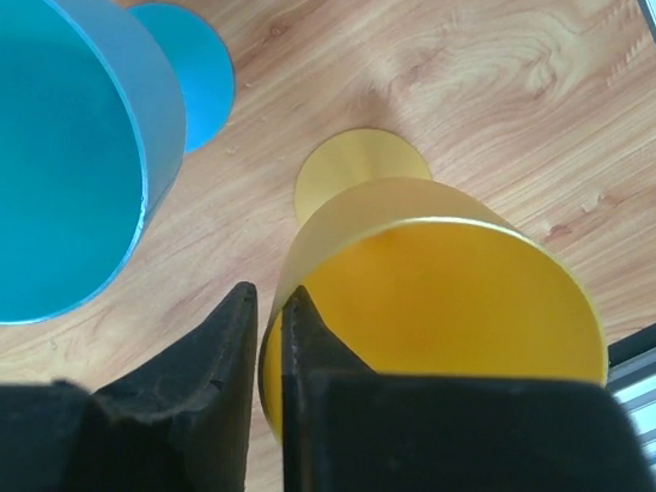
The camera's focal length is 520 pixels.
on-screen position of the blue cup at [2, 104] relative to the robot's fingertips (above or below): above
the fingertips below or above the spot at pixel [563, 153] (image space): below
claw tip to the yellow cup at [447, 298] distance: 6.9 cm
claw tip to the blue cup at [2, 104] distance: 10.5 cm
